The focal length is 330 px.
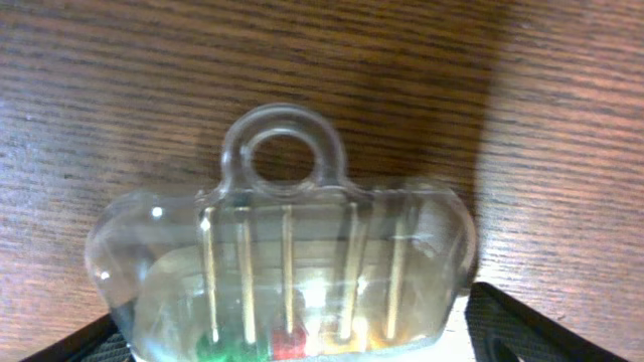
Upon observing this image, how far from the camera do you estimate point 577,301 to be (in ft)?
0.348

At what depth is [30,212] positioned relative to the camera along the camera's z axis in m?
0.085

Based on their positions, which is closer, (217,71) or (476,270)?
(217,71)

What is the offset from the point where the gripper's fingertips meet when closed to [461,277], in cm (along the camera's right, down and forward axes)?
(4.2, -0.6, 0.2)

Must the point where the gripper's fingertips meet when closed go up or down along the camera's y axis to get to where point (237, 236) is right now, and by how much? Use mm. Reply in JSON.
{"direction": "up", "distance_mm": 22}

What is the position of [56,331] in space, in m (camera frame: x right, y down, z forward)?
(-0.088, 0.051, 0.108)

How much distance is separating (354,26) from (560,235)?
0.083 m

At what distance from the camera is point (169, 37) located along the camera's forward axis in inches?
2.60

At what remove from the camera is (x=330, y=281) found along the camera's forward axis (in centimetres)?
8.1

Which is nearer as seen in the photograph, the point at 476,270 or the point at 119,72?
the point at 119,72

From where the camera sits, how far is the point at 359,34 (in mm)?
66

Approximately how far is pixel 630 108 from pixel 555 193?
0.081ft

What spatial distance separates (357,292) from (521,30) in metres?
0.070

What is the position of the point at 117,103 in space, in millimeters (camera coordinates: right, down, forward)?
(-45, -17, 72)

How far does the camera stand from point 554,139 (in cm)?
7.8

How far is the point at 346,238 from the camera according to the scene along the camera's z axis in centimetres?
7.9

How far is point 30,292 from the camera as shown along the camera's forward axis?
0.099m

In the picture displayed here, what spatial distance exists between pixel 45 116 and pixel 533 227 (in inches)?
4.99

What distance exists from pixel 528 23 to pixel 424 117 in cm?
2.7

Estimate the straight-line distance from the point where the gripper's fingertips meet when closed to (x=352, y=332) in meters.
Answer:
0.013

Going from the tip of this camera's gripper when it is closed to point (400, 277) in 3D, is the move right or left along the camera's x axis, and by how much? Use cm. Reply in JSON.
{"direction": "right", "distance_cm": 2.2}

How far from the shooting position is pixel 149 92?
0.233 ft

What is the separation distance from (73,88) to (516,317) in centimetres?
10.9

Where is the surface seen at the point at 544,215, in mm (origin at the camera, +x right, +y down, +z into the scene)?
(62, 10, 89)

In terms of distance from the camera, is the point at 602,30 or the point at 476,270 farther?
the point at 476,270
